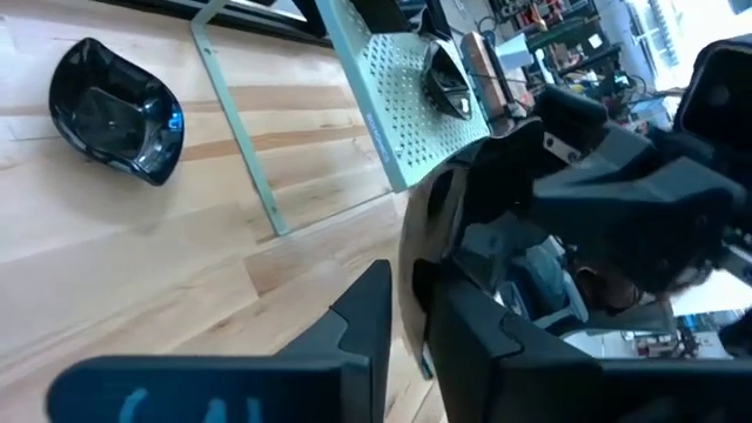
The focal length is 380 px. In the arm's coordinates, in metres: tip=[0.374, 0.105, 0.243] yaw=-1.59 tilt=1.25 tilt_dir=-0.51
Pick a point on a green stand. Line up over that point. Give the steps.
Green stand: pixel (404, 100)
Spot straight below the gripper: (71, 388)
Gap right in the image: about 0.102 m
Gap up in the image: about 0.243 m
Image right, in the arm's axes = (cos(yaw), sin(yaw)) = (cos(-1.59), sin(-1.59)) = (-0.019, -1.000)
Image up, in the arm's axes = (-sin(yaw), cos(yaw)) = (1.000, -0.019)
Move = gap right * image right + gap up * image up = 0.102 * (-0.019, -1.000) + 0.243 * (1.000, -0.019) = (0.241, -0.107) m
Target = tip + move = (0.374, 0.105) + (0.241, -0.107) = (0.615, -0.002) m
Distance to move = sqrt(0.241^2 + (-0.107)^2) = 0.264 m
Lined up before moving (within 0.02 m)? 0.264 >= 0.02, so no
